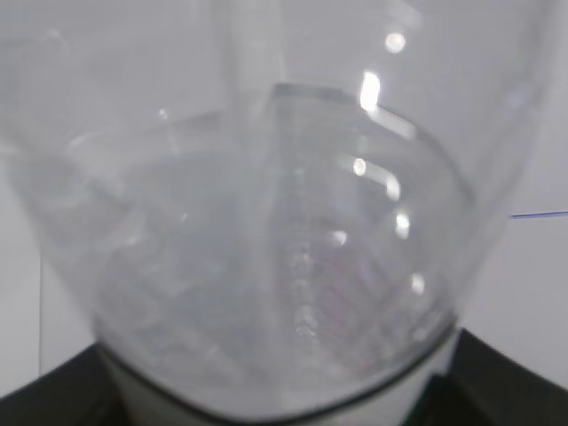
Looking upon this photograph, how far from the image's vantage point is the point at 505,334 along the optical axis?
0.807 feet

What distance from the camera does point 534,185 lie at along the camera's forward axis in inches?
10.98

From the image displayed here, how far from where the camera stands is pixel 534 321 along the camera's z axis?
24.3 cm

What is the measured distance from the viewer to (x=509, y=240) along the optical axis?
0.874 feet

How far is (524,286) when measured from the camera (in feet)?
0.83

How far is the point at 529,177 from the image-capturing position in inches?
11.22

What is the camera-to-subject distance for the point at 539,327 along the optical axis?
24.2cm

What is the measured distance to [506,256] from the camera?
0.860ft
